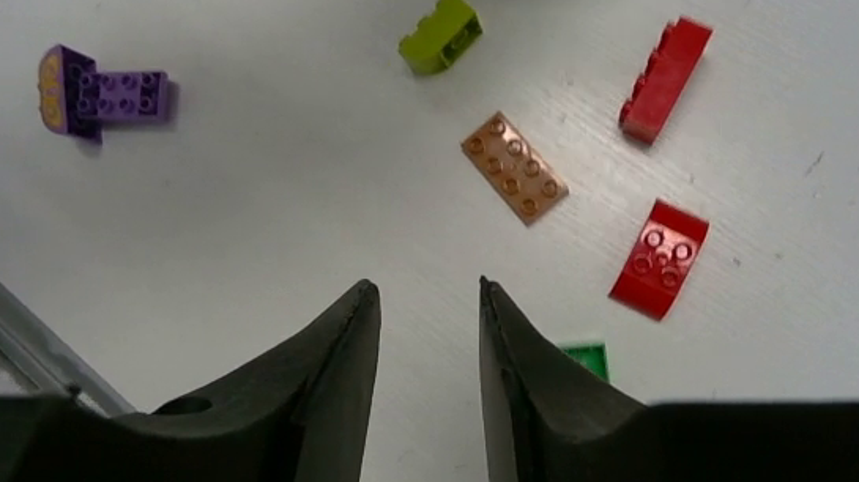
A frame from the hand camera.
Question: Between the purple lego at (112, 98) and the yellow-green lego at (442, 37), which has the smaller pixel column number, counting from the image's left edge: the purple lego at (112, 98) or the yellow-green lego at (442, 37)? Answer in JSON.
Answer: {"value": "the purple lego"}

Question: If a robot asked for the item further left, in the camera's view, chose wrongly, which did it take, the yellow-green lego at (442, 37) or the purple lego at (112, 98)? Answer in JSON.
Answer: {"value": "the yellow-green lego"}

